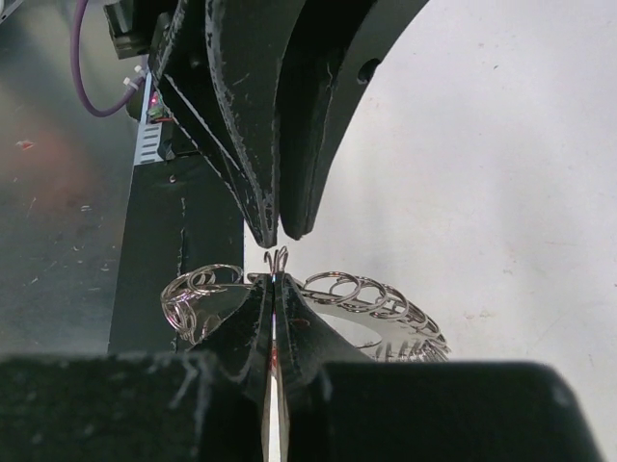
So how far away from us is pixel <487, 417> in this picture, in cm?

roughly 3.1 centimeters

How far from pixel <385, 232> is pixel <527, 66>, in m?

roughly 0.244 meters

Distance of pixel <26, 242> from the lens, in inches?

roughly 17.1 inches

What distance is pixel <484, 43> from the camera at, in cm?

roughly 47.4 centimeters

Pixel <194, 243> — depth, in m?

roughly 0.409 meters

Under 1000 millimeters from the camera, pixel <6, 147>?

yep

